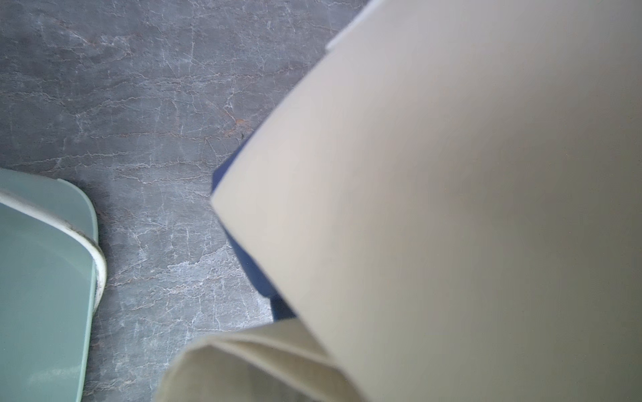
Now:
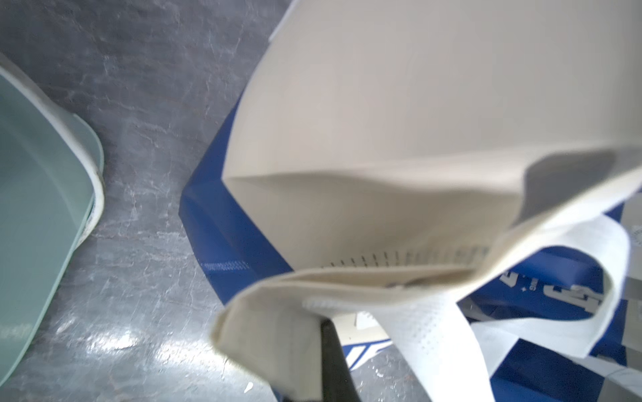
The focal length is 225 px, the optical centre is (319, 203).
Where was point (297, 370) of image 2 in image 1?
moved
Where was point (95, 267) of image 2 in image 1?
[123, 313]
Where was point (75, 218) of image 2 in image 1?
[85, 275]
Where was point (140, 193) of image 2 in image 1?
[142, 233]
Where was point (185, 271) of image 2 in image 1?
[204, 297]
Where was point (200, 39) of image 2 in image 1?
[155, 61]
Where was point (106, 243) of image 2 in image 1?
[126, 288]
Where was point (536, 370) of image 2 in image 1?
out of view
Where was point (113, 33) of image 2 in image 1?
[77, 90]
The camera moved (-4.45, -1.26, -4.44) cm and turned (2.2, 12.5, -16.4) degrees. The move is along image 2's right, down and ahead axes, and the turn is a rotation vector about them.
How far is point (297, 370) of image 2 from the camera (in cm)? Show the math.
Match in image 1: it moved, so can't triangulate
Depth by eye ≈ 6.4 cm
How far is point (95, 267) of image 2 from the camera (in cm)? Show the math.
Match in image 1: (123, 313)
Lens distortion: small
Without the rotation = (123, 313) rotated by (-2.2, -12.5, 16.4) degrees = (-27, 270)
Shift in x = -27 - 95 = -122 px
Pixels from centre = -27 - 319 = -346 px
Depth = (focal length * move right - pixels from centre * move ahead) / shift = (225 * (-4.45) - (-346) * (-4.44)) / (-122) = (-1001.25 - 1536.24) / (-122) = -2537.49 / (-122) = 20.8 cm
